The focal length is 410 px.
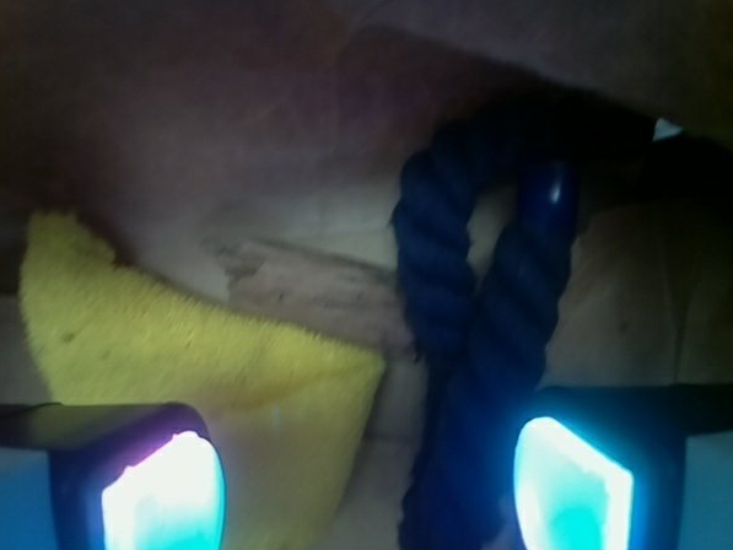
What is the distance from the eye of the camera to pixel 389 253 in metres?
0.105

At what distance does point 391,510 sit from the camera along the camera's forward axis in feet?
0.349

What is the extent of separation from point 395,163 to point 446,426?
0.207 ft

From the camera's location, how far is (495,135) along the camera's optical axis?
0.087m

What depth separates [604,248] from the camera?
106mm

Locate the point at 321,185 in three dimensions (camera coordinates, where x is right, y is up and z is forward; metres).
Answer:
(-0.012, 0.023, 0.105)

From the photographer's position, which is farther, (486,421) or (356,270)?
(356,270)

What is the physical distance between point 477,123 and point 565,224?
0.029 m

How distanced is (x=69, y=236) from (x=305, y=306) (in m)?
0.059

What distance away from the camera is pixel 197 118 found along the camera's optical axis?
3.55 inches

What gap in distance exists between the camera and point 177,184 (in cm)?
10.1

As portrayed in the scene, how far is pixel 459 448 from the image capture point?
0.249ft

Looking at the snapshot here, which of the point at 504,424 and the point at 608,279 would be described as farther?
the point at 608,279

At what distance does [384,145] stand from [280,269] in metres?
0.040

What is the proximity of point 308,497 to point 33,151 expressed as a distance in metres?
0.104

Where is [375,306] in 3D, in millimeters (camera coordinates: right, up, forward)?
(2, -8, 99)

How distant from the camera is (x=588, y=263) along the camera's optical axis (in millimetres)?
106

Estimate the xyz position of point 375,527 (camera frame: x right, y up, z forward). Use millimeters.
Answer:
(3, -69, 106)

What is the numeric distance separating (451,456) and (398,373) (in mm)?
33

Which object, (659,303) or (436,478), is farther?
(659,303)

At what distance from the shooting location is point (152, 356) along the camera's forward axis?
0.299ft
